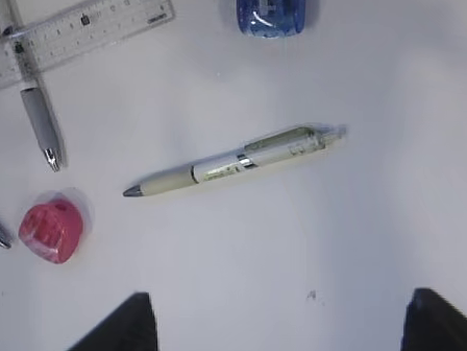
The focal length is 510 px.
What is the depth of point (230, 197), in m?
0.325
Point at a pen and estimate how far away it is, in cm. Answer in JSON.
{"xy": [298, 141], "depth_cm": 29.6}
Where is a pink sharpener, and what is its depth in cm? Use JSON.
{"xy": [51, 228], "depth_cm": 34.6}
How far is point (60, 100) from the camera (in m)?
0.344
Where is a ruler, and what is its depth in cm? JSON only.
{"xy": [134, 7], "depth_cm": 31.6}
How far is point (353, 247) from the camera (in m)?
0.310
